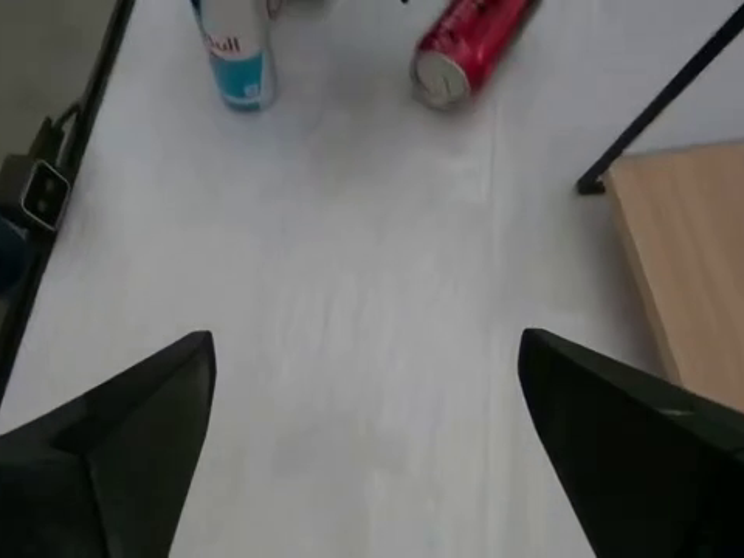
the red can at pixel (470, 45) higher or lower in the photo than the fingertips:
higher
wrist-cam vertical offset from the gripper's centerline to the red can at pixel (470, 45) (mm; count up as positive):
89
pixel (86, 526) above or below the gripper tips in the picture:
below
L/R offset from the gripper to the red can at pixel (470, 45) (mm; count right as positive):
104
